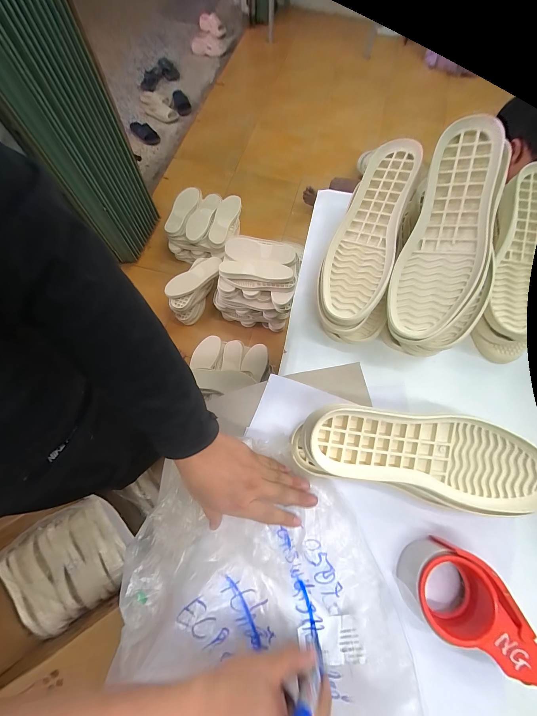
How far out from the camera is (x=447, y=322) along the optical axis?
0.356 meters

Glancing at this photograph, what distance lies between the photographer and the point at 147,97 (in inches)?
57.68

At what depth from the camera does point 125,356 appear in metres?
0.233

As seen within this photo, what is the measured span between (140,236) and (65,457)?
1186mm

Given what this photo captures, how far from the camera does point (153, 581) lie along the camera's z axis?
12.31 inches

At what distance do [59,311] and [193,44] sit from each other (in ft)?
6.635

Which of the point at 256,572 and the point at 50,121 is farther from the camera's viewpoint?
the point at 50,121

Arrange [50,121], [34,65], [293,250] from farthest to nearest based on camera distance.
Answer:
[293,250]
[50,121]
[34,65]

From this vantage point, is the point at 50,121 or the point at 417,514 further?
the point at 50,121

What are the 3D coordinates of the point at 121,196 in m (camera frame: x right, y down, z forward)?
(-0.571, -0.630, 1.069)

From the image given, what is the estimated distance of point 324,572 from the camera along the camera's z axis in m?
0.339

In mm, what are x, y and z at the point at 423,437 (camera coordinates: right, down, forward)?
(186, 95, 330)

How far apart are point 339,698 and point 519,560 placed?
0.921 ft

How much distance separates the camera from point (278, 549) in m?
0.340

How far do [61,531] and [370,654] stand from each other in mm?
1023

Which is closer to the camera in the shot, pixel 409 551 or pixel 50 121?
pixel 409 551

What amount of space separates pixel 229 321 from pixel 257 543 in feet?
3.375

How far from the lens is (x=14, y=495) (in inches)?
12.92

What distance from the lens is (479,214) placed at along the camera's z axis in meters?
0.355

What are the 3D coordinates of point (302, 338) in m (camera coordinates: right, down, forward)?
(0.057, -0.033, 0.455)

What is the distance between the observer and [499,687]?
1.021ft

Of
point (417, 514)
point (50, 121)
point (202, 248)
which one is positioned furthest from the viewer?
point (202, 248)

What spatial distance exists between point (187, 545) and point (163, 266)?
4.149 feet
